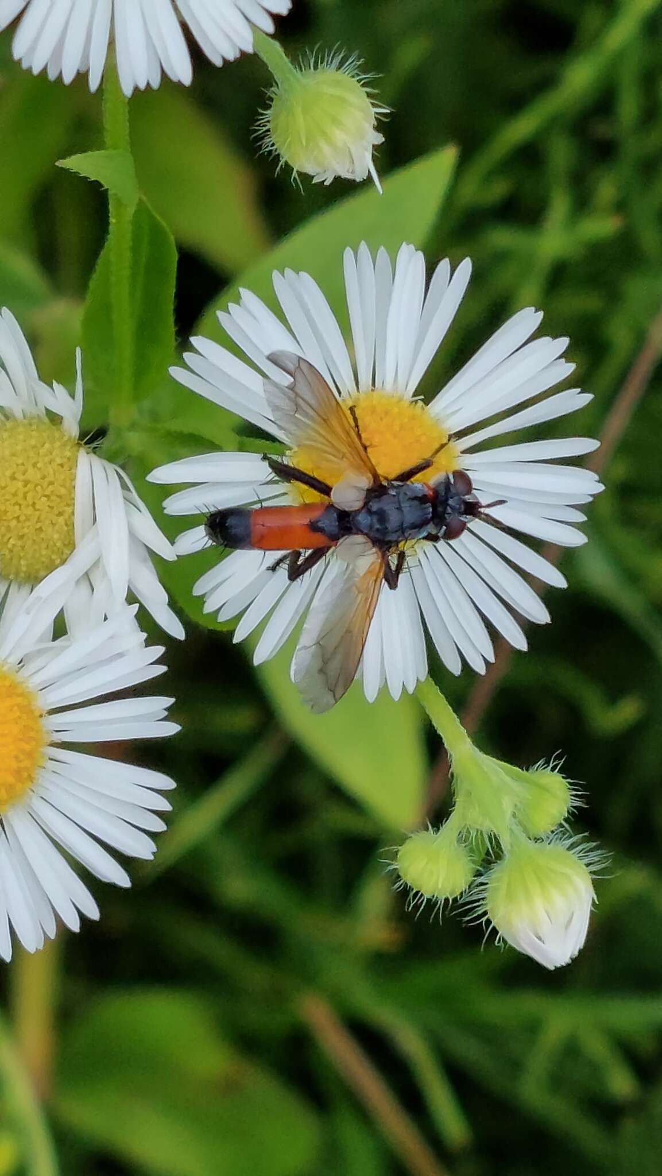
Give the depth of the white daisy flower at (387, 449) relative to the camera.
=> 7.4 cm or so.
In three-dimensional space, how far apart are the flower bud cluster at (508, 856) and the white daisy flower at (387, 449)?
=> roughly 1.7 cm
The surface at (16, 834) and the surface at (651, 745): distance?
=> ~3.5 cm
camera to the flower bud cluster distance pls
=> It's 6.6 cm away.
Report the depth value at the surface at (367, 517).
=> The depth is 7.1 cm.
